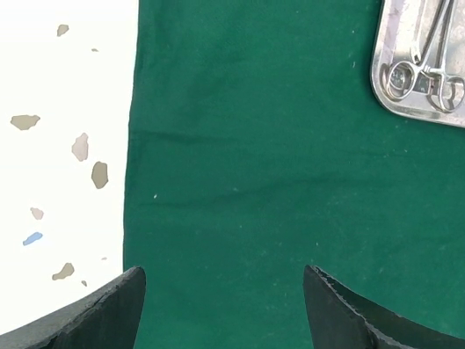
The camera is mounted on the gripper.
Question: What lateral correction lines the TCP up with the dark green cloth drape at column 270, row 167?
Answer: 3.0 centimetres right.

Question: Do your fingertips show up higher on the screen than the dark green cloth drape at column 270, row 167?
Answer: No.

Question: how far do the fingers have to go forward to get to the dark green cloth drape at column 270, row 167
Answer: Roughly 12.5 centimetres.

